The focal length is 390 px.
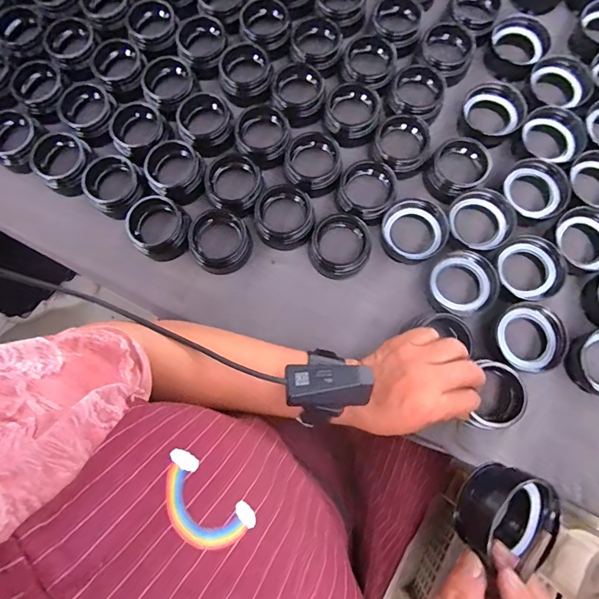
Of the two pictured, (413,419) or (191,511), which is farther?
(413,419)

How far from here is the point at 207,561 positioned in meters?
0.213

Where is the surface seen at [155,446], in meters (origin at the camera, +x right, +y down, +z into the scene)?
(-0.087, 0.089, 0.238)

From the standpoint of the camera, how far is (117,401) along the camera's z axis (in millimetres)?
251

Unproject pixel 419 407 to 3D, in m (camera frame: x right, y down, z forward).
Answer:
(0.099, 0.089, 0.326)

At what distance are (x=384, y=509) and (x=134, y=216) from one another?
463 mm

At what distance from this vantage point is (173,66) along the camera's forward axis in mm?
484

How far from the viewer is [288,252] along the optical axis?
43.6 cm

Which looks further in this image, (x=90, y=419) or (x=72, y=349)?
(x=72, y=349)

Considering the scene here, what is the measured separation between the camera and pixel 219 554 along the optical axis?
219 millimetres

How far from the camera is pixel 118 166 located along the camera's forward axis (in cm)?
45.9

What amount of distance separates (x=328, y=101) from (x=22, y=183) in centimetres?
38.0

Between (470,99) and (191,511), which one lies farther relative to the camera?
(470,99)

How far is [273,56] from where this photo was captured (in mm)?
502

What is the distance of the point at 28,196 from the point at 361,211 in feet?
1.302

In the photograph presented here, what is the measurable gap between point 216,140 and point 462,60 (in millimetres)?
312

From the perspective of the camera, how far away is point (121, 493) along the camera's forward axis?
0.205 m

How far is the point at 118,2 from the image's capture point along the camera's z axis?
1.731ft

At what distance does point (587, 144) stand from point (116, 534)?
1.800ft

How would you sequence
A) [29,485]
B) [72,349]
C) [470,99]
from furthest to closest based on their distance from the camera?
1. [470,99]
2. [72,349]
3. [29,485]

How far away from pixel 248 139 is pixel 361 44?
0.563ft

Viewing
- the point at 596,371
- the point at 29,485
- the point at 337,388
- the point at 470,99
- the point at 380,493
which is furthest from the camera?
the point at 380,493

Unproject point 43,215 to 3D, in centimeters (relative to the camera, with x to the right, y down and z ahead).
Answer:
(-30.5, -10.1, 46.9)
